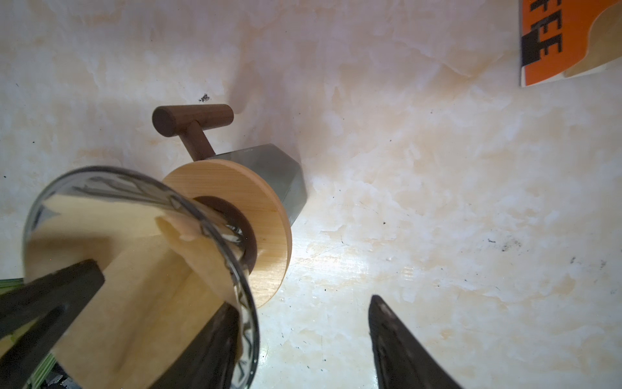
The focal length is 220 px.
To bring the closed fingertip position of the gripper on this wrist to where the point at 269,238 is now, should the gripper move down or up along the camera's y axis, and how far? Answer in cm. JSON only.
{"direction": "up", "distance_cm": 2.0}

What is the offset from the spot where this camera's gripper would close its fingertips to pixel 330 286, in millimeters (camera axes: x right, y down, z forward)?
(34, 59, 157)

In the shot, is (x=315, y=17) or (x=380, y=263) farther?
(x=380, y=263)

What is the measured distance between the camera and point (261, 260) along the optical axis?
0.452ft

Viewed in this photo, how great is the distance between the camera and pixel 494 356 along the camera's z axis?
22.9cm

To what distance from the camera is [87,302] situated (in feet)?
0.324

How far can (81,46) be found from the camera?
255 millimetres

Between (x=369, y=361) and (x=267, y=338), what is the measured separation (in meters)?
0.129

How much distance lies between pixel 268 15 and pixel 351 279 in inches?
10.56

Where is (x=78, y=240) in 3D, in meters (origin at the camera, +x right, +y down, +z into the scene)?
(-0.099, 0.023, 0.096)

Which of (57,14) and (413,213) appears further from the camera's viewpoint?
(57,14)

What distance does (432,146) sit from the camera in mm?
202

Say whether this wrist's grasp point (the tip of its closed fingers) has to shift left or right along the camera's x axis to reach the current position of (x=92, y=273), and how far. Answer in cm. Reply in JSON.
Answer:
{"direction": "left", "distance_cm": 9.2}

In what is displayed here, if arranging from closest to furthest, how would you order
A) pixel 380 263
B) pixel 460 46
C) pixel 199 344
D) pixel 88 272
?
pixel 199 344 → pixel 88 272 → pixel 460 46 → pixel 380 263

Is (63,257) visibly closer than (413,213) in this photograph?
Yes

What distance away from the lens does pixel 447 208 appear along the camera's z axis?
0.210 meters

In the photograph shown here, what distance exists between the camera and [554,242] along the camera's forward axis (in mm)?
197

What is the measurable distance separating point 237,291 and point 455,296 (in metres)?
0.246

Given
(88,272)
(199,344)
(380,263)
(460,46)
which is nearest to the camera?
(199,344)

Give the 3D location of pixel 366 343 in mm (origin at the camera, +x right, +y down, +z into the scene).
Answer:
(76, 175, 257)

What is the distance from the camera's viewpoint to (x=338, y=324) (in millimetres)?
259

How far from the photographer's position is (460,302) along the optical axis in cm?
22.5

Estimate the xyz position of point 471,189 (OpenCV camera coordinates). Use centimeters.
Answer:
(15.7, 0.4, 20.2)

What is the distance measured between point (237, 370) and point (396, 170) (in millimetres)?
191

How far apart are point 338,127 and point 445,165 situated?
0.105 m

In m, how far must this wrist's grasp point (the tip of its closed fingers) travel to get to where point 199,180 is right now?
0.092

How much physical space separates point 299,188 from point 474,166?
164 mm
